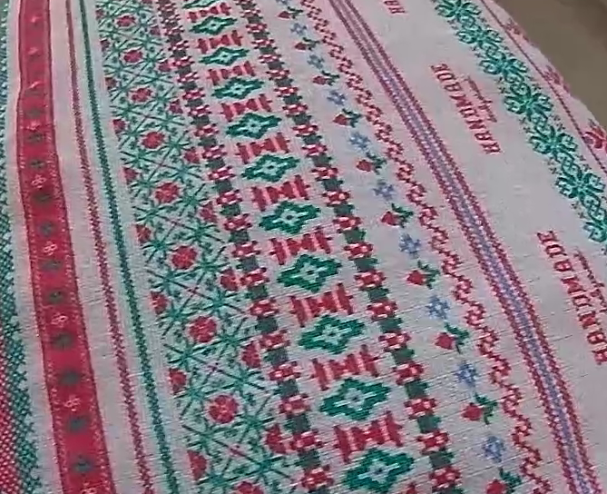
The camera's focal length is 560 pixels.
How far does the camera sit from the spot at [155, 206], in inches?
6.2 in
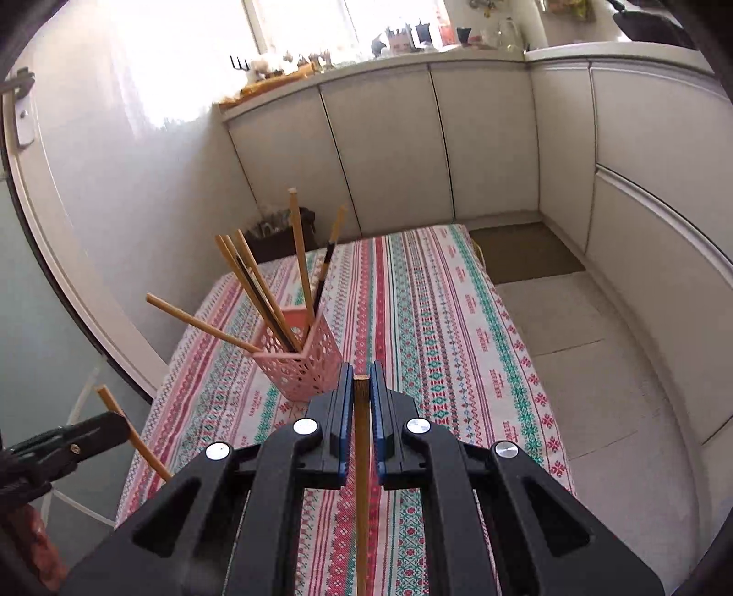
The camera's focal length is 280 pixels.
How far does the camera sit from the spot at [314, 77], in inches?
29.4 in
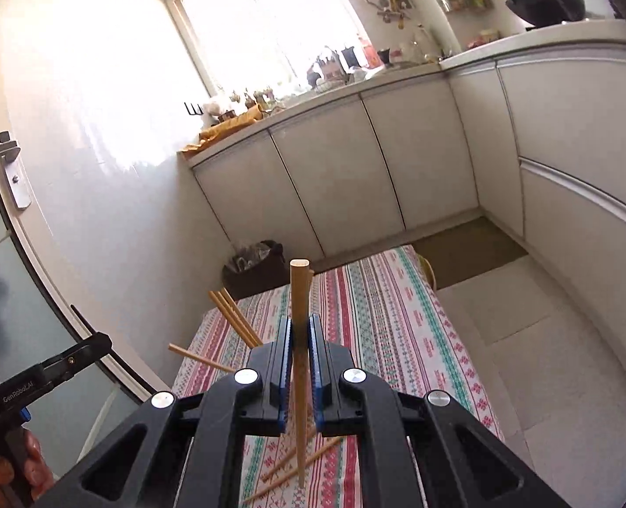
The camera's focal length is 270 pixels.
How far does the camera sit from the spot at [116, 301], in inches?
22.1 in
